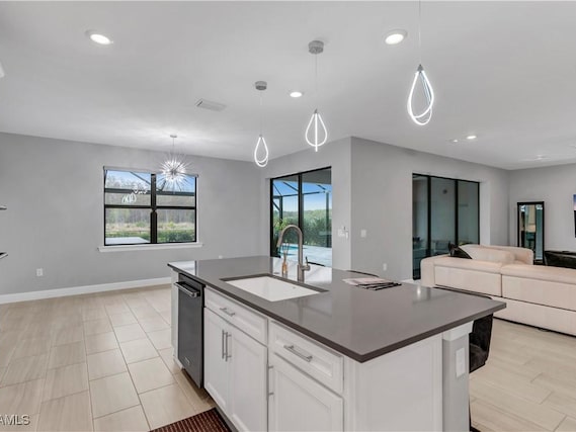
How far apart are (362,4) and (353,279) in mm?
1748

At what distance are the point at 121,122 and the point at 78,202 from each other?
1922 mm

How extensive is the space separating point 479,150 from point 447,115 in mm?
2573

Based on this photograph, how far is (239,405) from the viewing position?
5.84ft

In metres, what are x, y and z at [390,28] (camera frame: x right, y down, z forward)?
(0.69, -1.27, 2.15)

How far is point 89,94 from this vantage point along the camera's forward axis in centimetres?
323

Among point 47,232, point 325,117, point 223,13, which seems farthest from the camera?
point 47,232

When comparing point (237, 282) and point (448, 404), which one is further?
point (237, 282)

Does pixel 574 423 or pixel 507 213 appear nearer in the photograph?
pixel 574 423

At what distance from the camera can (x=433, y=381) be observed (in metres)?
1.41

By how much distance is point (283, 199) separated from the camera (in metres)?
6.85

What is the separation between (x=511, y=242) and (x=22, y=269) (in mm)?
10609

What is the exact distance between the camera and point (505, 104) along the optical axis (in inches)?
142

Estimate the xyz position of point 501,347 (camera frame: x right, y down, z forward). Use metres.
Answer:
(2.16, 1.33, 3.21)

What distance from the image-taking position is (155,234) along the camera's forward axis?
6012 millimetres

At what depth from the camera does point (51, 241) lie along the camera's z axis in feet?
16.3

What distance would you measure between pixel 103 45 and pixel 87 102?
4.73 feet

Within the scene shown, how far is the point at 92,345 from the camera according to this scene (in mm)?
3229

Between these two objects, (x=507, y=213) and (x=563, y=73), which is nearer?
(x=563, y=73)

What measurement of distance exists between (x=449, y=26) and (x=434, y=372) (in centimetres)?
215

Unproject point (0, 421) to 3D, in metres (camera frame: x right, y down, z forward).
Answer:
(-1.89, 1.35, 2.04)

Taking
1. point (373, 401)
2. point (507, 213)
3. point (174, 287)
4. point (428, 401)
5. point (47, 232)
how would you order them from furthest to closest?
1. point (507, 213)
2. point (47, 232)
3. point (174, 287)
4. point (428, 401)
5. point (373, 401)

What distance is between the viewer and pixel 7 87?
120 inches
